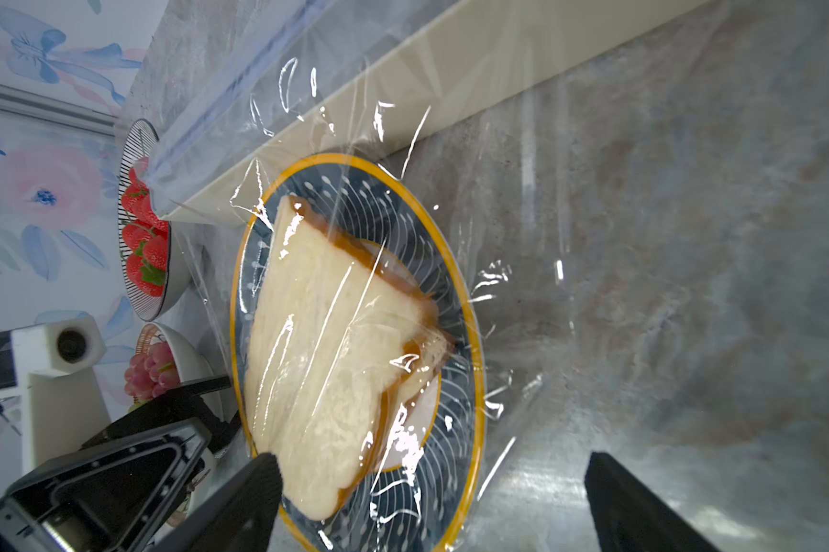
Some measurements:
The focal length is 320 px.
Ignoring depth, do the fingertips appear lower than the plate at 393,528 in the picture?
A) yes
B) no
B) no
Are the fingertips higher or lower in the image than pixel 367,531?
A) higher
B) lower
A) higher
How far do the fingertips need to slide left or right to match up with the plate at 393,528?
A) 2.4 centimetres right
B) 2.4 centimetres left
B) 2.4 centimetres left
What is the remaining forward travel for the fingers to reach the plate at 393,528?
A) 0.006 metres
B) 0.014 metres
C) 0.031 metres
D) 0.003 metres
C) 0.031 metres
